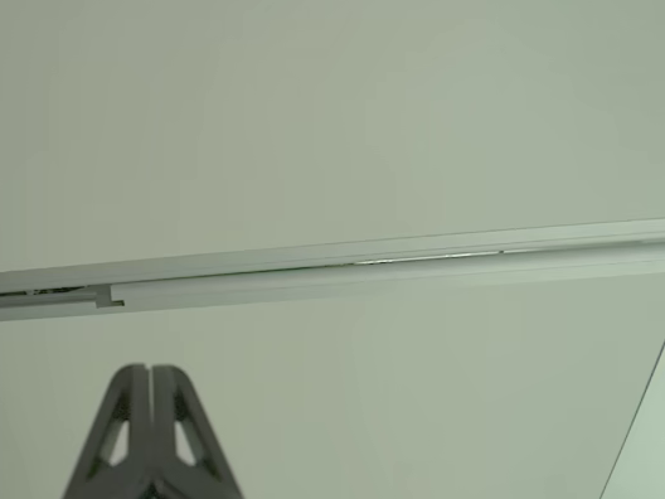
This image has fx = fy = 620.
Between the point at (92, 340) and the point at (270, 447), the lens is nearest to the point at (92, 340).
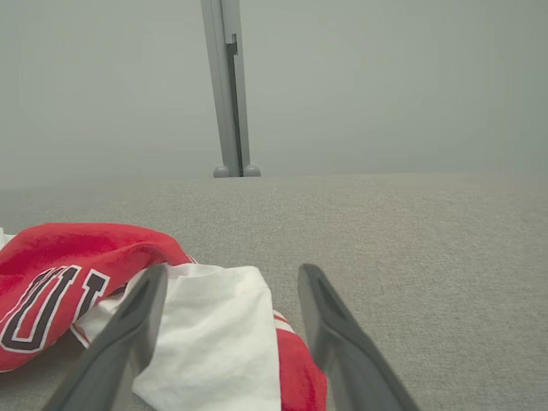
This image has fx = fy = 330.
Between the point at (132, 29) and the point at (490, 216), the lens is nearest to the point at (490, 216).
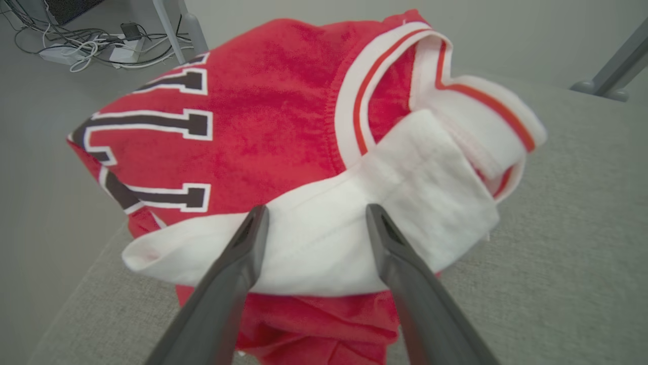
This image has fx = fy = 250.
Between the point at (503, 45) and the power strip seen at (66, 54), the lens is nearest to the point at (503, 45).
